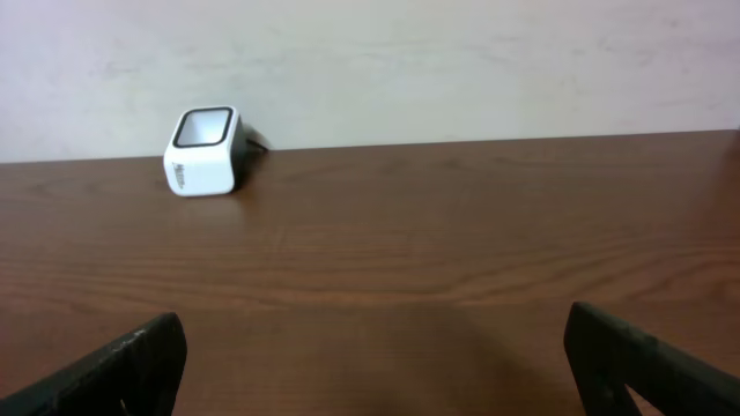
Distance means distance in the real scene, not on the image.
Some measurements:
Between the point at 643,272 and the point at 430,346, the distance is 0.208 m.
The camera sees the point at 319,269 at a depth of 0.360 m.
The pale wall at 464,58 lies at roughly 0.533 m from the camera.
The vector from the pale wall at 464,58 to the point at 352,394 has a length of 0.464 m.
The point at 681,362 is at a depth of 0.064 m.
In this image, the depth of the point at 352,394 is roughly 0.251 m.
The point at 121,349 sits 0.074 m from the camera.
